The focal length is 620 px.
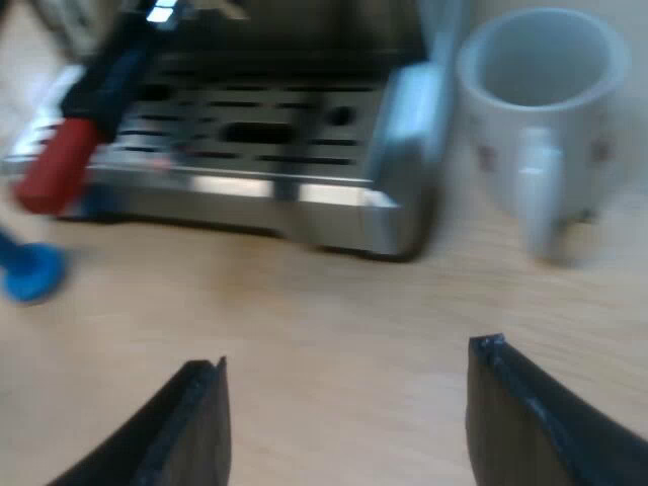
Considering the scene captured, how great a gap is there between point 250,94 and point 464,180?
0.161 m

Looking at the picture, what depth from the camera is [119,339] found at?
1.373 feet

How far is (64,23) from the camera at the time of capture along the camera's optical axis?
0.479 metres

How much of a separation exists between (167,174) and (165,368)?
0.418 ft

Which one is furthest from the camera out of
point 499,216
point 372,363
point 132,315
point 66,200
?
point 132,315

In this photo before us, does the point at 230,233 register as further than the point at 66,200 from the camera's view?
Yes

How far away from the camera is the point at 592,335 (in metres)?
0.339

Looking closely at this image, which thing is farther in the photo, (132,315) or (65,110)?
(132,315)

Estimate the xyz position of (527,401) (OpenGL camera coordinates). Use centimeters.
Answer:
(2.9, -2.2, -9.3)

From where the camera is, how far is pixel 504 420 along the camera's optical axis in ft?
0.338

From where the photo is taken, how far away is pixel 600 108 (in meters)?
0.314

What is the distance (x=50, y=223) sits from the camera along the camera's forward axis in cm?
50.0

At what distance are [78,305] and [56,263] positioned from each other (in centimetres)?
3.7

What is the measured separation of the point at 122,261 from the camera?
1.501 ft

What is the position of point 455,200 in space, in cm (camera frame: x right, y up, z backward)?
(8.1, 3.5, -41.3)

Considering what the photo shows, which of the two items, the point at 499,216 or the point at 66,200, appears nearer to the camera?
the point at 66,200

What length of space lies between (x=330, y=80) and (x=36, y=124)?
23.4 cm

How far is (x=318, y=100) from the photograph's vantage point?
415 mm

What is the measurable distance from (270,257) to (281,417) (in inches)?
4.50

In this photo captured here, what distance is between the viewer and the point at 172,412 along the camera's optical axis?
0.095 metres

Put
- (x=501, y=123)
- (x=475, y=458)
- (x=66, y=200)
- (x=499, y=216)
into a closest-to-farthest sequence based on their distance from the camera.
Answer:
(x=475, y=458) < (x=66, y=200) < (x=501, y=123) < (x=499, y=216)

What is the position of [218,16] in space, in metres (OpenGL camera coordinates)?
(-0.081, 0.168, -0.440)

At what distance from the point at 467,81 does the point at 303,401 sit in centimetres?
20.2
